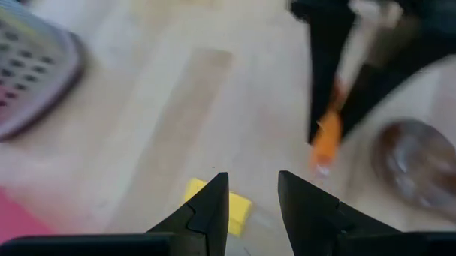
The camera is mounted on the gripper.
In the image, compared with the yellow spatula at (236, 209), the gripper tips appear higher.
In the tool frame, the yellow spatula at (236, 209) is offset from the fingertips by 0.4 centimetres to the left, 7.1 centimetres down and 7.5 centimetres forward.
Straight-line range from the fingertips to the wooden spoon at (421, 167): 14.8 centimetres.
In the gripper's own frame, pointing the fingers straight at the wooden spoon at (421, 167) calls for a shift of 13.1 centimetres to the right and 2.5 centimetres down.
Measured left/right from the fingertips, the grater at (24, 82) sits 22.1 centimetres to the left.
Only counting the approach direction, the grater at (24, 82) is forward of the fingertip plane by 15.4 centimetres.
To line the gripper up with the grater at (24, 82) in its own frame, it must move 2.4 centimetres up.
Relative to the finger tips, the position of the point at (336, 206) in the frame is lower.
